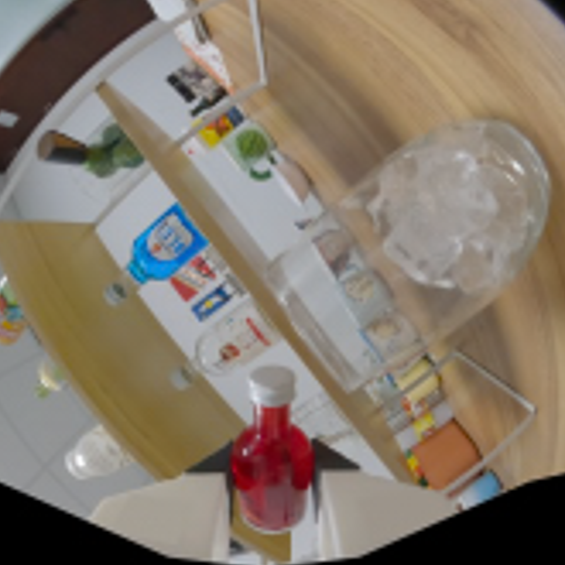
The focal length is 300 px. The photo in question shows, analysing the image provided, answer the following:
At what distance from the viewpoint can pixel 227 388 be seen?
7.050 feet

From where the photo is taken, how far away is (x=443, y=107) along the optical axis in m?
0.130

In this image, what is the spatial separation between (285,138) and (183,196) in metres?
0.387

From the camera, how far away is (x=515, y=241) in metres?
0.085

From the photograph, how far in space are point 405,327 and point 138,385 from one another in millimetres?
263

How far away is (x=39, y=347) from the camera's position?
1.540m

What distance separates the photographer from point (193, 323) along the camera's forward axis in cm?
208.4

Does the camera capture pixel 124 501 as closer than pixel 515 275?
Yes

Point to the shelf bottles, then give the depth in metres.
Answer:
(169,244), 0.190 metres

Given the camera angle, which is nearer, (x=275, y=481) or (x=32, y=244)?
(x=275, y=481)

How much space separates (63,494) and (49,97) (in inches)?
124.15

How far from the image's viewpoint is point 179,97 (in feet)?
6.127

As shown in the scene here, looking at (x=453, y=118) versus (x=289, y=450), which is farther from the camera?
(x=453, y=118)

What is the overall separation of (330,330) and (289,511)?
88 mm

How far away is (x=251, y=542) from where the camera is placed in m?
0.213

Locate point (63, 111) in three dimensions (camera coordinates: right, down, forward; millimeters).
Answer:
(-2000, -1671, 1848)

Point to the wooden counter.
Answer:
[395, 35]

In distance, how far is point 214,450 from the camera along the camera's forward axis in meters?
0.290

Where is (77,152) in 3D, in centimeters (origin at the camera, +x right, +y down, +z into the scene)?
(-13.6, -9.1, 15.1)
